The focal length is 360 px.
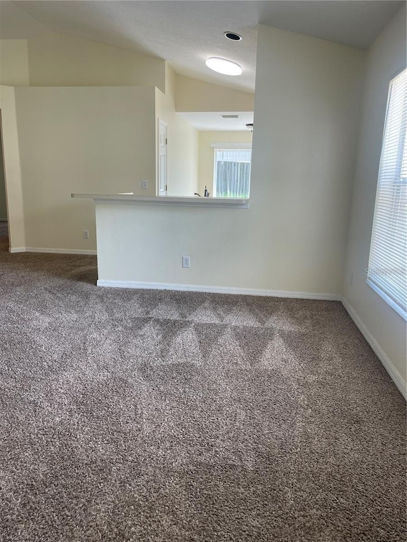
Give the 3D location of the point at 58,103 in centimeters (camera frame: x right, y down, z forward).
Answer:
(-205, -237, 514)

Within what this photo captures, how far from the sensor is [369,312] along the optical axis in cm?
285

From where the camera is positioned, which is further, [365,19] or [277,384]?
[365,19]

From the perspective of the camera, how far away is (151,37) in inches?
168

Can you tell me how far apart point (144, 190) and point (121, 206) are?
147 cm

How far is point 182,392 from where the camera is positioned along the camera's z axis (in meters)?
2.09

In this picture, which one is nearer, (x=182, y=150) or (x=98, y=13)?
(x=98, y=13)

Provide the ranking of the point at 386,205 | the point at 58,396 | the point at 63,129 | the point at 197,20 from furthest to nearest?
the point at 63,129 > the point at 197,20 > the point at 386,205 > the point at 58,396

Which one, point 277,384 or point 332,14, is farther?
point 332,14

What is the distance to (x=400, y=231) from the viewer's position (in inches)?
92.7

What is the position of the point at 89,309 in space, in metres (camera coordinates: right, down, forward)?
(-1.04, 0.35, 3.33)

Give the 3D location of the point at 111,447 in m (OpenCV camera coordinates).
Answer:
(-0.42, 0.80, 1.66)

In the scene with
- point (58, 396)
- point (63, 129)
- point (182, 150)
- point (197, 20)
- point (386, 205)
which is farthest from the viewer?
point (182, 150)

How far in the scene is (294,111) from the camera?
347 centimetres

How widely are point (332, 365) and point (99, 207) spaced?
2.79 m

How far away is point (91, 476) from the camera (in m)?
1.49

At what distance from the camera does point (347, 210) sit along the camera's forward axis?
3582 mm

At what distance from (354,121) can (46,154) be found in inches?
165

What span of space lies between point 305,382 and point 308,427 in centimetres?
43

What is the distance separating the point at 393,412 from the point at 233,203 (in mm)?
2325

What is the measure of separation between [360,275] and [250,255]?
1.11 meters

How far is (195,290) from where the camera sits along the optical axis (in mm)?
3957

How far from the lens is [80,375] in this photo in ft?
7.37
